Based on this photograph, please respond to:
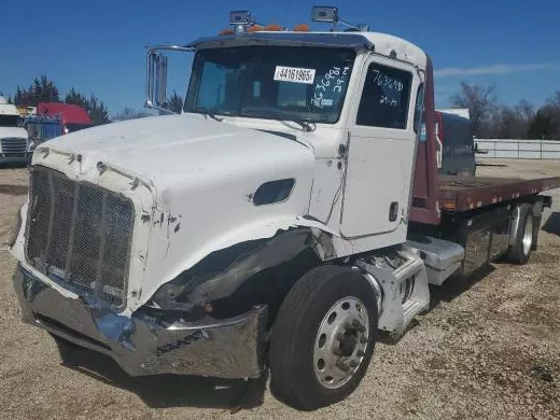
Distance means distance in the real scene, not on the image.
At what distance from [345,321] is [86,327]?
1.72m

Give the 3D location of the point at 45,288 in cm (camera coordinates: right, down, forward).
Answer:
(-155, 52, 397)

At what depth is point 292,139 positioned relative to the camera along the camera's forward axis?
434 centimetres

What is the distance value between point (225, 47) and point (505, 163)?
4058 centimetres

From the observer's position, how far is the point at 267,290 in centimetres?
406

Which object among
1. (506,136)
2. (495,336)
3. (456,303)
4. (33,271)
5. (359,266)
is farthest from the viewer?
(506,136)

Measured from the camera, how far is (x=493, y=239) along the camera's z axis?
7.65 meters

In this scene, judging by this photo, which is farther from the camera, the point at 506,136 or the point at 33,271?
the point at 506,136

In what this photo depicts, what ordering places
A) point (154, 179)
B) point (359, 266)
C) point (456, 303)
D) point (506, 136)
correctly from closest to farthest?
point (154, 179), point (359, 266), point (456, 303), point (506, 136)

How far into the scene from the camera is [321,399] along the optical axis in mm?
4038

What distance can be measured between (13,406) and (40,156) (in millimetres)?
1762

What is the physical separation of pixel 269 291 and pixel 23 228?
1.80m

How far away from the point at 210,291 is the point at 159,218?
525 millimetres

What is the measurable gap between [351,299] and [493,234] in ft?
13.5

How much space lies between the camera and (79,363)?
486 cm

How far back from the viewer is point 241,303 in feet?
12.7

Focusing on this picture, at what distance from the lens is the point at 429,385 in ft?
15.0

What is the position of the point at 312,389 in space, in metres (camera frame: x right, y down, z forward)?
(0.22, 1.20, 3.95)

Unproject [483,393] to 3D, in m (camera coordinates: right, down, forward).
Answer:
(1.54, 1.40, 4.44)

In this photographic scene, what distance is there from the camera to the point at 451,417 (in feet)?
13.4

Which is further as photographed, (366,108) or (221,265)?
(366,108)

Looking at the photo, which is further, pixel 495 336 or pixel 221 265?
pixel 495 336

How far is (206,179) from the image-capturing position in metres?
3.60
